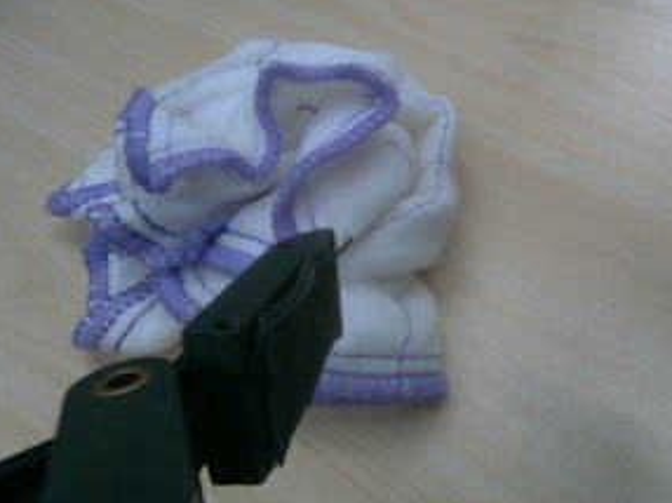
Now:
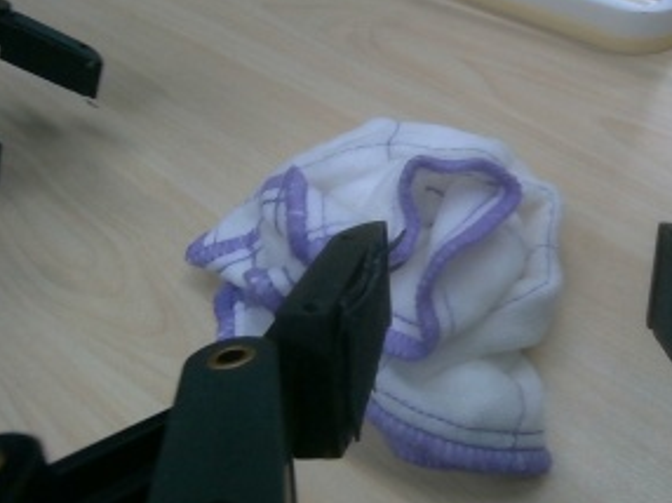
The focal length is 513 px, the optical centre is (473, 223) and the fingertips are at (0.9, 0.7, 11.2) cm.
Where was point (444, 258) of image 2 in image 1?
[303, 171]
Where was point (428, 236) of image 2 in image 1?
[295, 155]
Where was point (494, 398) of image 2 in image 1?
[374, 322]
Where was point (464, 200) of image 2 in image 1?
[337, 115]
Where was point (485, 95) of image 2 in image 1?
[389, 19]
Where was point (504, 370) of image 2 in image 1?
[391, 294]
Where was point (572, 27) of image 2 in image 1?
out of view
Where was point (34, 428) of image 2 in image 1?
out of view
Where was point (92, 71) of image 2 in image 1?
out of view
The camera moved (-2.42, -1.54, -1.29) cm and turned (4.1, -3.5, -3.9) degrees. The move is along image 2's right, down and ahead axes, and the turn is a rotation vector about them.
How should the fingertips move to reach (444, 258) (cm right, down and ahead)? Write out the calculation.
In image 1: (303, 171)
Lens distortion: small
Corrected for the turn = (303, 171) rotated by (-4.1, 3.5, 3.9) degrees = (341, 198)
Parallax in x = 341 - 444 = -103 px
Pixels from centre = 341 - 473 = -132 px
Depth = (focal length * move right - pixels from centre * move ahead) / parallax = (513 * (-2.42) - (-132) * (-1.29)) / (-103) = (-1241.46 - 170.28) / (-103) = -1411.74 / (-103) = 13.7 cm
Right of the camera = (x - centre x) * depth / focal length = (444 - 473) * 13.7 / 513 = -0.8 cm
Down from the camera = (y - centre y) * depth / focal length = (258 - 223) * 13.7 / 513 = 0.9 cm
From the fingertips = (right, down, depth) - fingertips = (-0.8, 0.9, 13.7) - (0.9, 0.7, 11.2) = (-1.7, 0.2, 2.5) cm
Would closing now pinch that exact spot? no
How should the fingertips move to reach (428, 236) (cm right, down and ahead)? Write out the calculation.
In image 1: (295, 155)
Lens distortion: small
Corrected for the turn = (295, 155) rotated by (-4.1, 3.5, 3.9) degrees = (334, 182)
Parallax in x = 334 - 428 = -94 px
Pixels from centre = 334 - 473 = -139 px
Depth = (focal length * move right - pixels from centre * move ahead) / parallax = (513 * (-2.42) - (-139) * (-1.29)) / (-94) = (-1241.46 - 179.31) / (-94) = -1420.77 / (-94) = 15.1 cm
Right of the camera = (x - centre x) * depth / focal length = (428 - 473) * 15.1 / 513 = -1.3 cm
Down from the camera = (y - centre y) * depth / focal length = (236 - 223) * 15.1 / 513 = 0.4 cm
From the fingertips = (right, down, depth) - fingertips = (-1.3, 0.4, 15.1) - (0.9, 0.7, 11.2) = (-2.2, -0.3, 3.9) cm
Would closing now pinch that exact spot? no
